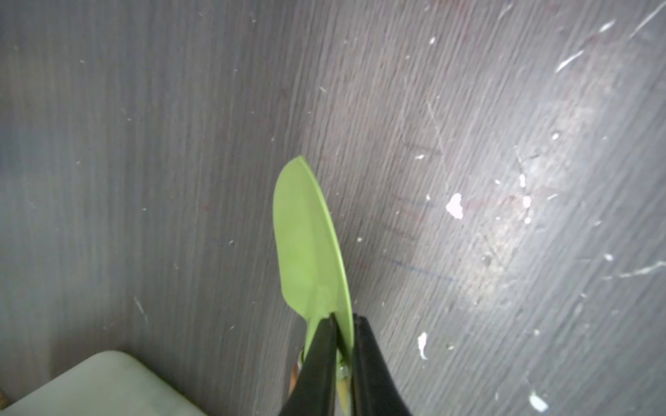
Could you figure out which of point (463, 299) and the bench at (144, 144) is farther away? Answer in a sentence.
Comparing the bench at (144, 144) and point (463, 299), the more distant object is the bench at (144, 144).
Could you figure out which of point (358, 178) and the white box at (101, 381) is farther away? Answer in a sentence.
Comparing the white box at (101, 381) and point (358, 178), the more distant object is the white box at (101, 381).
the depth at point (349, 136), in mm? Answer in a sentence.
Along the camera's viewing axis, point (349, 136) is 112 mm out.
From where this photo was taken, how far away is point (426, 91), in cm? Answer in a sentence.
The estimated depth of point (426, 91) from the camera is 10.0 cm.
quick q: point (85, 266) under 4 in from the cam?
no
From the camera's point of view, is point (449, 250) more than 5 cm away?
yes
